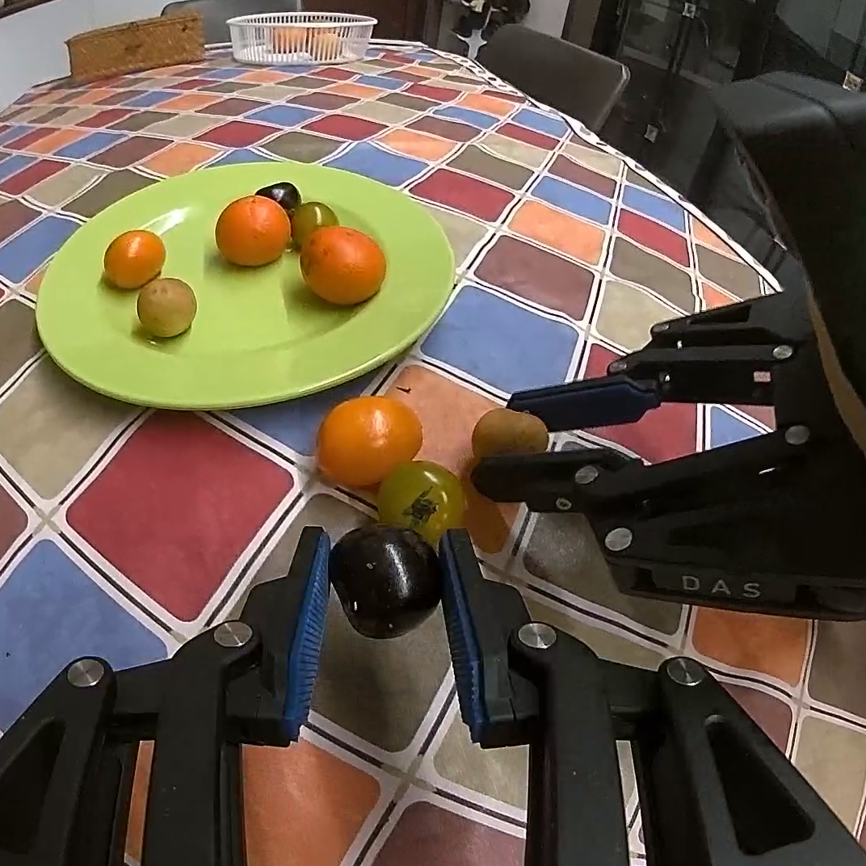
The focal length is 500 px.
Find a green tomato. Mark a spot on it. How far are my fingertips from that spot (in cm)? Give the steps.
Where the fingertips would meet: pixel (383, 546), depth ≈ 13.1 cm
Green tomato: pixel (421, 502), depth ≈ 15.2 cm
Ahead = object depth - fingertip depth = 15.2 - 13.1 = 2.1 cm
Right of the fingertips ≈ 1.2 cm
Down from the fingertips ≈ -0.8 cm
Straight-line distance = √(ahead² + right² + down²) = √(2.1² + 1.2² + (-0.8)²) = 2.5 cm
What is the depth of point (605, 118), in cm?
53.9
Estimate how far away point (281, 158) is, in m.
0.363
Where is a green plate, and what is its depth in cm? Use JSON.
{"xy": [244, 368], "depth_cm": 19.2}
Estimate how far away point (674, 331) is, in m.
0.158
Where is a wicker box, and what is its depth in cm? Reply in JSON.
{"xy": [135, 49], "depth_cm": 61.0}
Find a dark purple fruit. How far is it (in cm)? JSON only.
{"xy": [385, 582], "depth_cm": 10.9}
